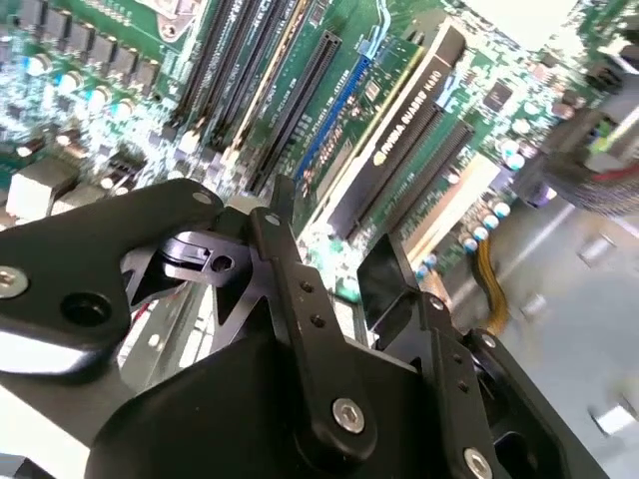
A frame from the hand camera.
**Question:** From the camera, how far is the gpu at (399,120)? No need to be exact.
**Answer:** 0.13m

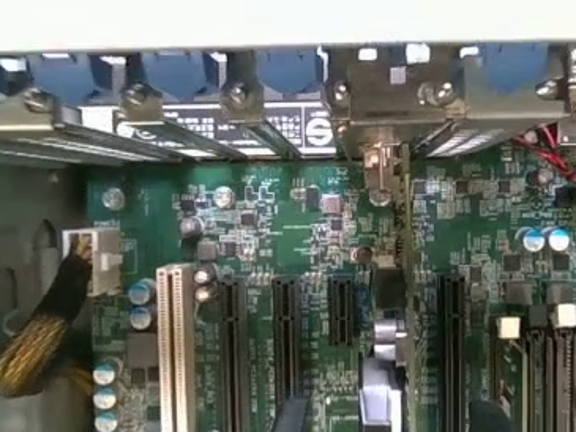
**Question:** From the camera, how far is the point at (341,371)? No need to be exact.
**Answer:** 0.23m

